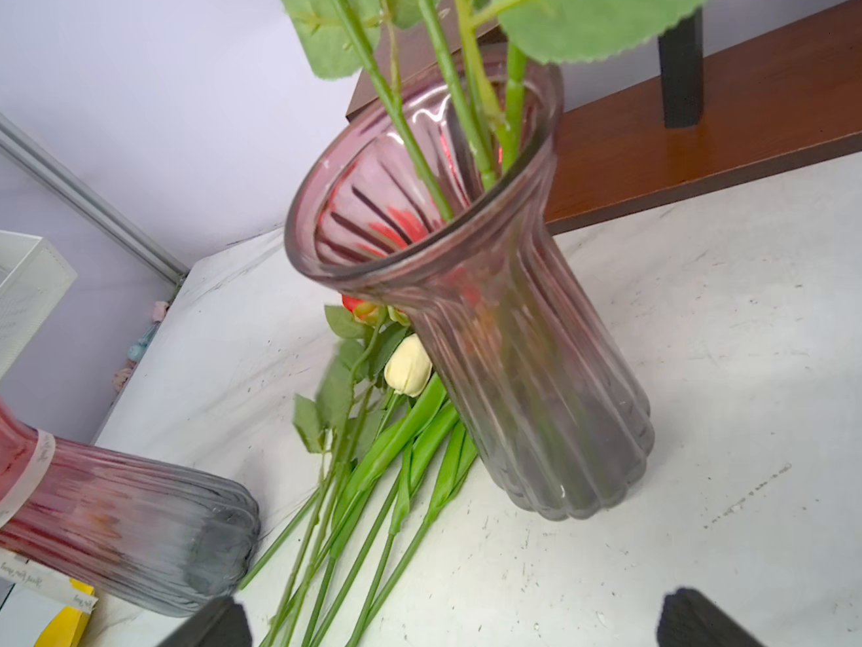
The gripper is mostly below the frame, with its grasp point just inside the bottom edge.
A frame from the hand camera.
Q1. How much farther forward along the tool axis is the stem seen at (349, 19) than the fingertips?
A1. Approx. 12.7 cm.

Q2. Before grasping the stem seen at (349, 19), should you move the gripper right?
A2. No.

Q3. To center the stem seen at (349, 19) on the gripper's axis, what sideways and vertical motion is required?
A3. Left by 3.7 cm, up by 12.0 cm.

